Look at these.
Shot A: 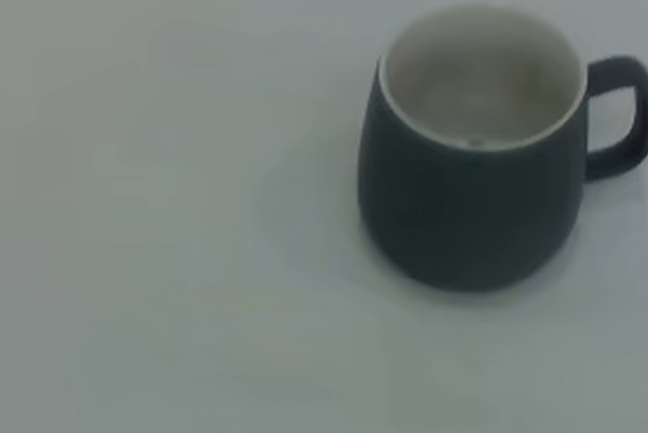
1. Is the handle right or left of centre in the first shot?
right
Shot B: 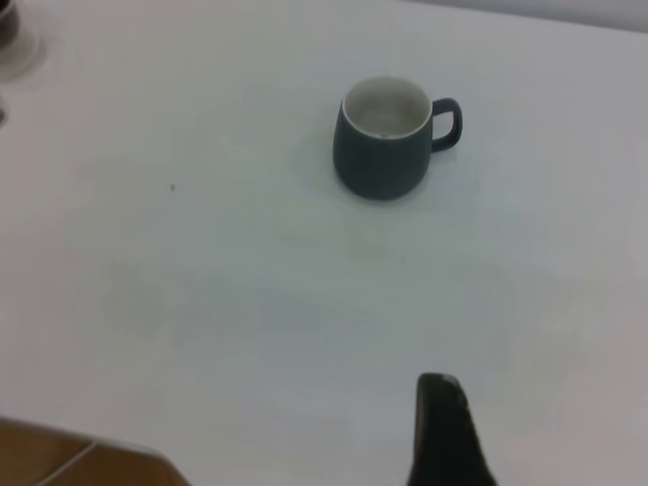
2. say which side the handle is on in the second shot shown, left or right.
right
